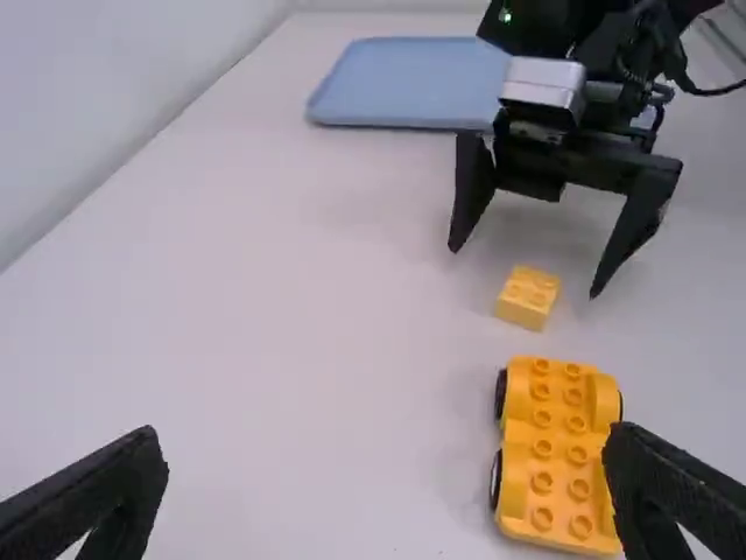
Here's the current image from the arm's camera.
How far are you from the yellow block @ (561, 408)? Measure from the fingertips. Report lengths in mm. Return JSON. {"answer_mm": 167}
